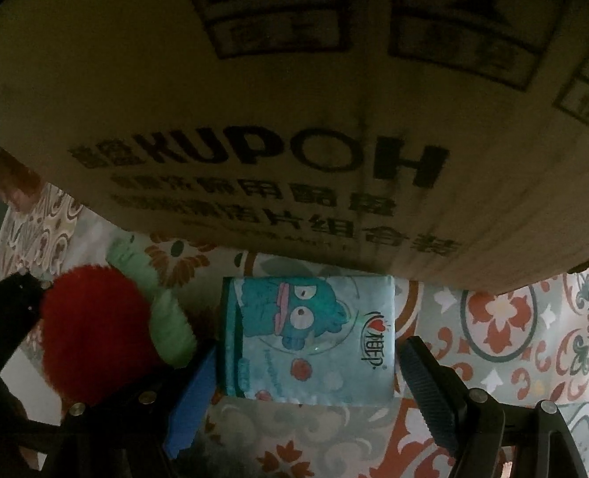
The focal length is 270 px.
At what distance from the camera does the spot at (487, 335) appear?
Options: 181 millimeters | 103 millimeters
103 millimeters
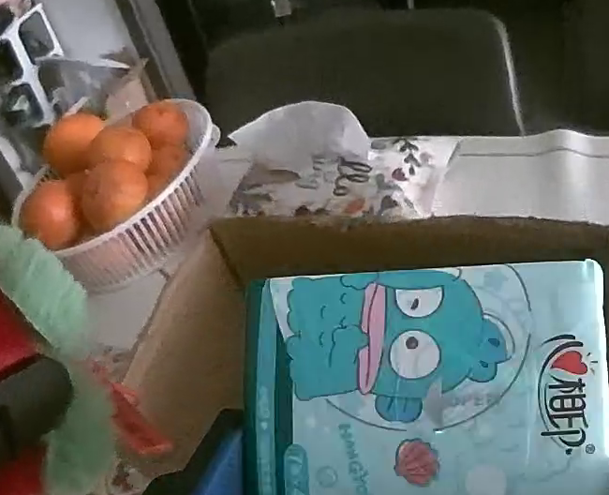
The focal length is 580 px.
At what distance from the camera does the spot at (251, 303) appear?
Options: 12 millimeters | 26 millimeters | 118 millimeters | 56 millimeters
118 millimeters
